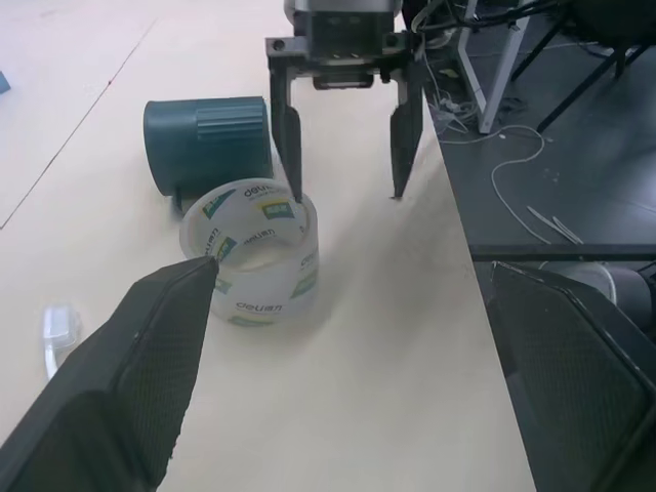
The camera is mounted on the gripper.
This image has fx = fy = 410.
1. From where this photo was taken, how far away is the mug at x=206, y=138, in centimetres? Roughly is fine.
~30 centimetres
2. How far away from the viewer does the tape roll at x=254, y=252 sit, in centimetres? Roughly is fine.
~29 centimetres
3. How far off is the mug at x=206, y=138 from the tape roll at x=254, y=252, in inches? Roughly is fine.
~4 inches
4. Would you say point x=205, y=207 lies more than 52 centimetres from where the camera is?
No
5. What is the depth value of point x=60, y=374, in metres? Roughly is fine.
~0.06 metres
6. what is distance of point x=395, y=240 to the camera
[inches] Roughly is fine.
~13 inches
